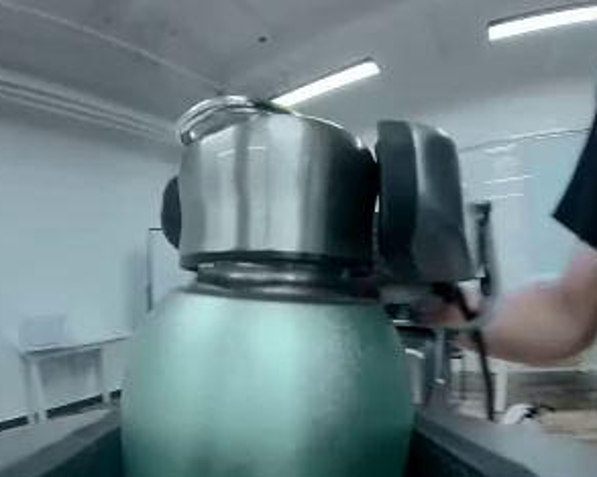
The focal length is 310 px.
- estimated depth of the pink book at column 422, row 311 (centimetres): no pink book in view
- dark green bottle in frame: yes
- measured depth of pixel column 13, row 162 (centimetres): 194
- range to pixel column 155, row 257 (centimetres): 284
